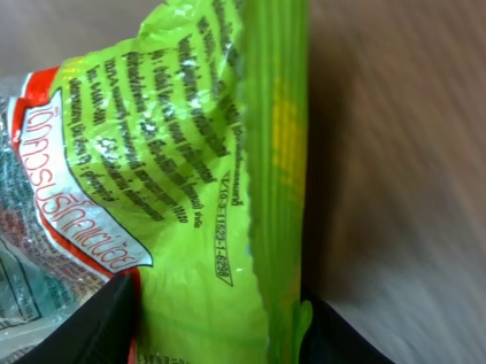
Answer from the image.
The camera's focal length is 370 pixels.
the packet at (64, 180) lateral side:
Left
